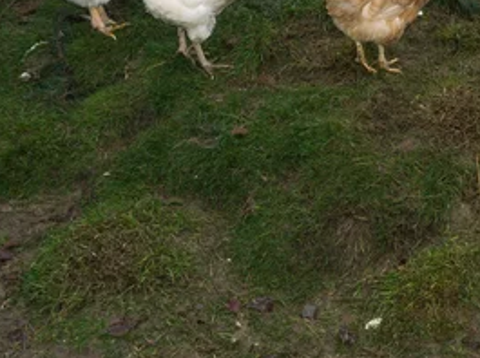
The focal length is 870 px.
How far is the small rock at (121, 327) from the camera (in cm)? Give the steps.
Edges: (108, 334), (138, 319)
Real size ~ 16.1 cm
Size in pixels = sqrt((138 - 108)**2 + (334 - 319)**2) = 34 px
Distance from the camera = focal length * real size / size in pixels = 870 * 16.1 / 34 = 412.0 cm
